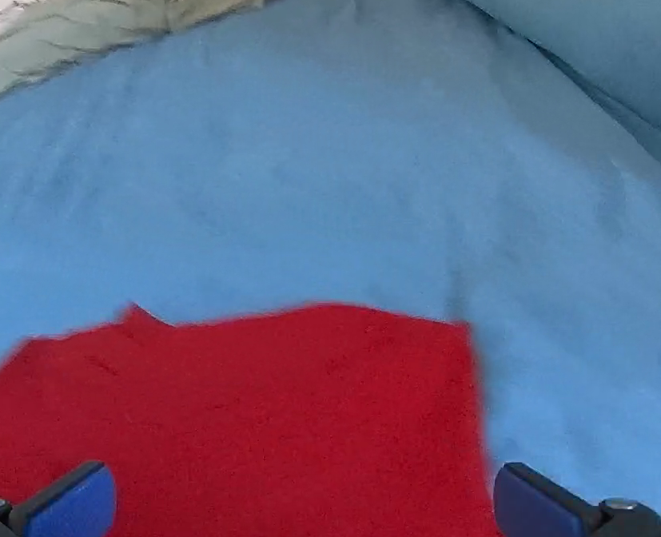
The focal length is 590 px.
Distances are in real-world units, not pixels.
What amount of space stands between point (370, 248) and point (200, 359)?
12.4cm

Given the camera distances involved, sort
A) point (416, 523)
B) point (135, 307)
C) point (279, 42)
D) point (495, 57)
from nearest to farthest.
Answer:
point (416, 523), point (135, 307), point (495, 57), point (279, 42)

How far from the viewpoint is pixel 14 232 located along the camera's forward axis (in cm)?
48.3

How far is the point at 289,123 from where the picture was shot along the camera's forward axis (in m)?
0.529

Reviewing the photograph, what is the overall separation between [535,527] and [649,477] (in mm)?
144

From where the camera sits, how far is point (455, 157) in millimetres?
418

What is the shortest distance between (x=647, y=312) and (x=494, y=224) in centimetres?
11.0

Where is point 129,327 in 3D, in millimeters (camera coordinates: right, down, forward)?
(-119, 33, 337)

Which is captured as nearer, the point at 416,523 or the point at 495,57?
the point at 416,523

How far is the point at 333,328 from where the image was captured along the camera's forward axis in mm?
300

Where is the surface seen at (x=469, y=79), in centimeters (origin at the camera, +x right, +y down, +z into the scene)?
(12.8, -17.6, 51.9)

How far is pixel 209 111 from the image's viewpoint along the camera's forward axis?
0.599 m

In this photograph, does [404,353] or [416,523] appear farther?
[404,353]

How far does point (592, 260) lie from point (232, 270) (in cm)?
21.5

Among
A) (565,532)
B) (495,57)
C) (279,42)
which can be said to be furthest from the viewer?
(279,42)

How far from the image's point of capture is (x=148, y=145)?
0.565 m

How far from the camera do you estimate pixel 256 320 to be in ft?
1.045

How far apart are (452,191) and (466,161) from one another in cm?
3.8

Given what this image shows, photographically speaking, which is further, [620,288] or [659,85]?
[659,85]

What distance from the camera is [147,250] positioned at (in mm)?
409

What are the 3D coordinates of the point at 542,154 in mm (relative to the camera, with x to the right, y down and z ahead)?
(148, -82, 395)

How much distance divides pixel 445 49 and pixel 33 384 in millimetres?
507

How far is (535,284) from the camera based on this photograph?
305mm
